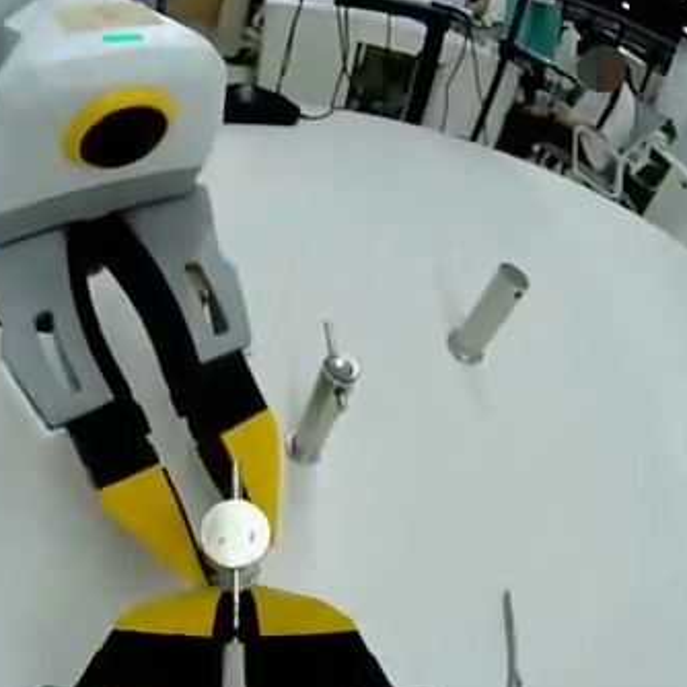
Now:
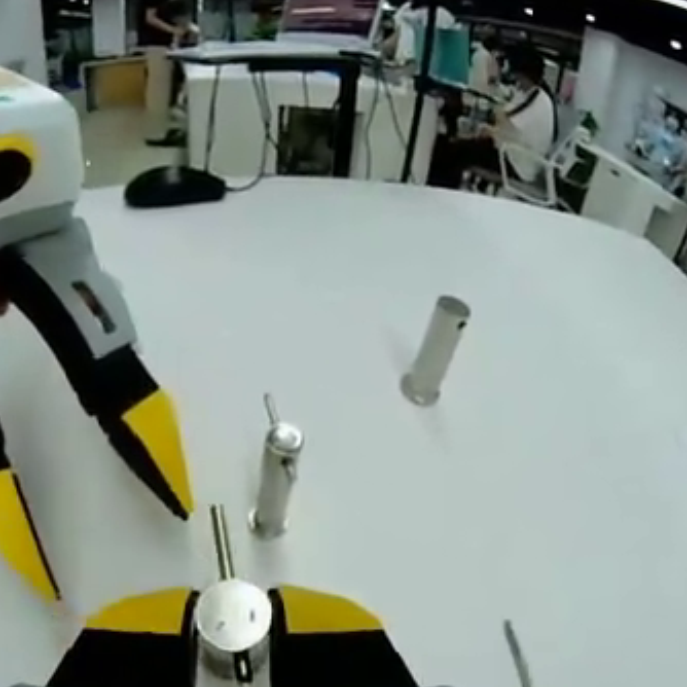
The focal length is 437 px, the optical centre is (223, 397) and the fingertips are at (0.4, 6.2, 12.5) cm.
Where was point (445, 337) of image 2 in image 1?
[500, 303]
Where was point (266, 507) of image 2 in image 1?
[306, 431]
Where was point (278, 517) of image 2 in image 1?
[316, 443]
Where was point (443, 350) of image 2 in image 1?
[495, 315]
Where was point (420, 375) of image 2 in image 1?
[468, 334]
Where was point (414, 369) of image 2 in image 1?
[464, 326]
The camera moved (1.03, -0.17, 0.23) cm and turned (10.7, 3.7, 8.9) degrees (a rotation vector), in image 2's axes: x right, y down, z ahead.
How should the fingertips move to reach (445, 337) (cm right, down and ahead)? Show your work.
Same point in image 1: (500, 303)
Lens distortion: too large to triangulate
Depth ≈ 20.5 cm
Right of the camera ≈ 11.6 cm
Down from the camera ≈ -3.2 cm
From the fingertips = (right, down, depth) − fingertips = (11.6, -3.2, 20.5) − (0.4, 6.2, 12.5) = (11.2, -9.4, 8.0) cm
Between the fingers? no
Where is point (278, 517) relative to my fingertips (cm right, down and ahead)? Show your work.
Same point in image 1: (316, 443)
Lens distortion: small
With the camera's turn undone = (316, 443) rotated by (-10.7, -3.7, -8.9) degrees = (302, 513)
Shift in x = 302 − 278 = 24 px
Pixels from centre = 302 − 223 = 79 px
Depth = (focal length × move right − pixels from centre × move ahead) / shift = (437 × 1.03 − 79 × 0.23) / 24 = (450.11 − 18.17) / 24 = 431.94 / 24 = 18.0 cm
Right of the camera ≈ 2.4 cm
Down from the camera ≈ 5.1 cm
From the fingertips = (right, down, depth) − fingertips = (2.4, 5.1, 18.0) − (0.4, 6.2, 12.5) = (2.0, -1.1, 5.5) cm
Between the fingers? no
